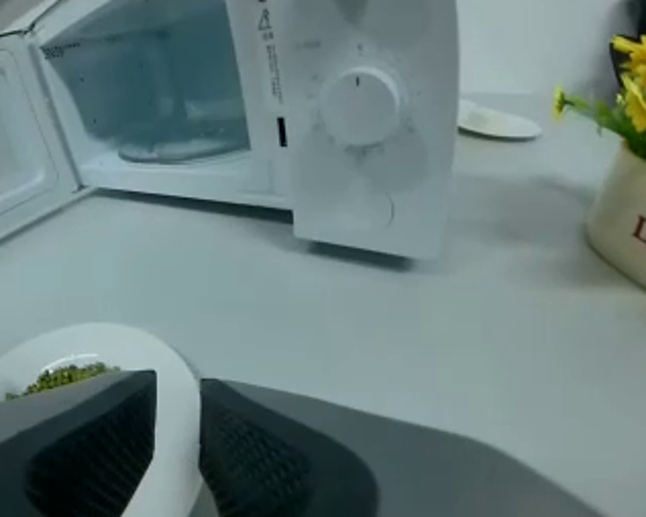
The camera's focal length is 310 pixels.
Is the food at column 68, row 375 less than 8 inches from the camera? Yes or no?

yes

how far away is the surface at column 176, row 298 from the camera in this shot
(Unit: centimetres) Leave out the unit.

20.5

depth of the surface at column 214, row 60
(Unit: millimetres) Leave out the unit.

437

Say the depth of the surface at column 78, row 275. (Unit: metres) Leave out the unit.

0.214

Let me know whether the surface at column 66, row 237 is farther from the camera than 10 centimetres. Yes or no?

yes

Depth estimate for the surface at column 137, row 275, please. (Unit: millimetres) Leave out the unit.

221

